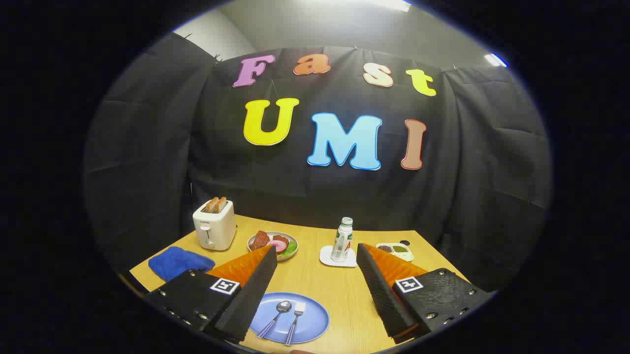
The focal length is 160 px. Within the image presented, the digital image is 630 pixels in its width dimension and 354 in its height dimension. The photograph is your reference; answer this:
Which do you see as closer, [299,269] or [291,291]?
[291,291]

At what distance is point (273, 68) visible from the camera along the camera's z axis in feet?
2.35

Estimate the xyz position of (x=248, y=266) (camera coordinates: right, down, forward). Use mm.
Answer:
(-51, 70, 96)

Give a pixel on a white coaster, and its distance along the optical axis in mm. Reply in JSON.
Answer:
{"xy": [327, 258], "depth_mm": 545}

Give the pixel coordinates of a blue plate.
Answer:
(315,322)

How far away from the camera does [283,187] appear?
32.80 inches

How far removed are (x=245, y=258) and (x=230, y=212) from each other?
1.943 ft

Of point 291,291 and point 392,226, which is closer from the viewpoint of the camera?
point 291,291

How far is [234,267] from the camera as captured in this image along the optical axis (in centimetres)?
9.0

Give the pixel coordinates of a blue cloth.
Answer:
[179,263]

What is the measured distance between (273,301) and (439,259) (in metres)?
0.66

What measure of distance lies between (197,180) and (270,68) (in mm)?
981

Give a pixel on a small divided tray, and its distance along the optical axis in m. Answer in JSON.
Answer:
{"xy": [396, 251], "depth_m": 0.574}

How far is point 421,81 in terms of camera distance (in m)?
0.65

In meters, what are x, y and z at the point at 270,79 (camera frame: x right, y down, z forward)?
(-0.282, -0.702, 0.734)

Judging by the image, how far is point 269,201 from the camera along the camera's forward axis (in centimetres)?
85.4

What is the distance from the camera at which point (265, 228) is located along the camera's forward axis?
0.77 meters

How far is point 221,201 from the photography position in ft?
1.90

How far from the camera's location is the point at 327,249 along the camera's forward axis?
61.4 cm

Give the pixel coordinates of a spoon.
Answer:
[281, 308]

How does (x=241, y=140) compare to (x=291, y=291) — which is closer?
(x=291, y=291)

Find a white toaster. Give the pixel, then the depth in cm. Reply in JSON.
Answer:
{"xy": [214, 226], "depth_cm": 46.9}

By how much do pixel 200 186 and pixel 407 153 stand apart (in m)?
1.31
